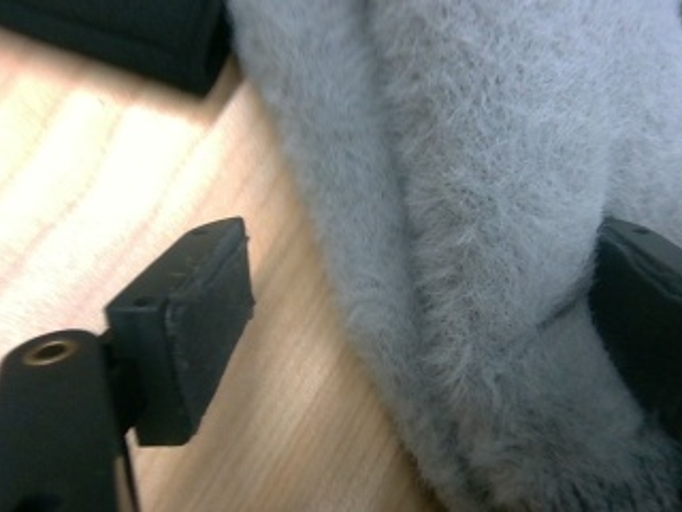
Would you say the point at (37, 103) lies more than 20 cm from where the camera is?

No.

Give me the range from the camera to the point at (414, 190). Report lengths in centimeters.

8.7 cm.

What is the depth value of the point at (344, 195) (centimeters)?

9.3 cm.

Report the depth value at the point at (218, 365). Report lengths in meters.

0.081 m.

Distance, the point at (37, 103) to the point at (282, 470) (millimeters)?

101 mm.

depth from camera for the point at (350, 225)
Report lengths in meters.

0.093 m.

